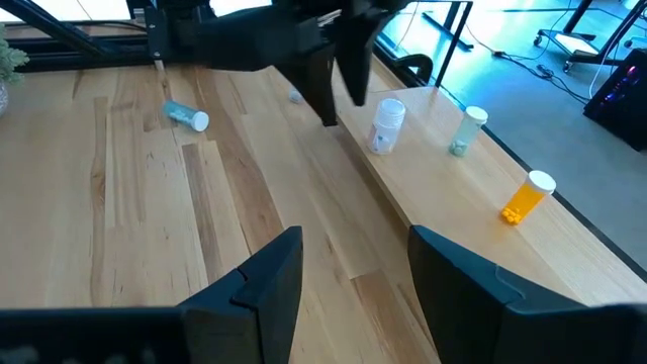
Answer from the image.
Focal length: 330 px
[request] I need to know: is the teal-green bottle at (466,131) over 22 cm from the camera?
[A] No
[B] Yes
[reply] [B]
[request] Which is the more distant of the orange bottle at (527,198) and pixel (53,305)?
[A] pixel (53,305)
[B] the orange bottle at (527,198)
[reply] [B]
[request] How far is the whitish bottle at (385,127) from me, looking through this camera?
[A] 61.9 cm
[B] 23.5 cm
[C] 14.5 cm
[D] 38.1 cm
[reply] [D]
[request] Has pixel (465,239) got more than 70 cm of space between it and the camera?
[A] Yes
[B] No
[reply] [B]
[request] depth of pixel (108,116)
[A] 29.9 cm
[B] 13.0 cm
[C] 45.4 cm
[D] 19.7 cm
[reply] [C]
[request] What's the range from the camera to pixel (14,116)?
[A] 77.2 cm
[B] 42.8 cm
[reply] [B]
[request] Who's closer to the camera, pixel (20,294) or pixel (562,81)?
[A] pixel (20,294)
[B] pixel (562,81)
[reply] [A]
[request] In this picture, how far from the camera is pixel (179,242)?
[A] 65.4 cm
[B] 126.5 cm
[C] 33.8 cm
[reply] [C]
